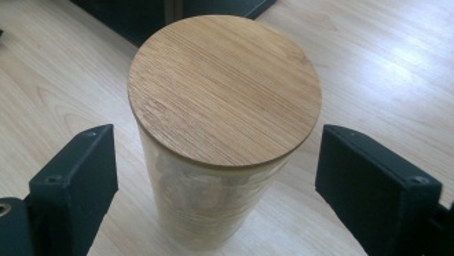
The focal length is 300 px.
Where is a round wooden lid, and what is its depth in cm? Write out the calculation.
Pixel: (223, 86)
Endpoints: (128, 81), (320, 100)
Span in the image = √((320 - 128)² + (100 - 81)²) = 193 px
Real span ≈ 6.6 cm
Depth = focal length × real span / span in the image = 300 × 6.6 / 193 = 10.3 cm
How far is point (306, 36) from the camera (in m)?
0.347
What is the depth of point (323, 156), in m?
0.093
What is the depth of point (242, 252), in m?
0.223
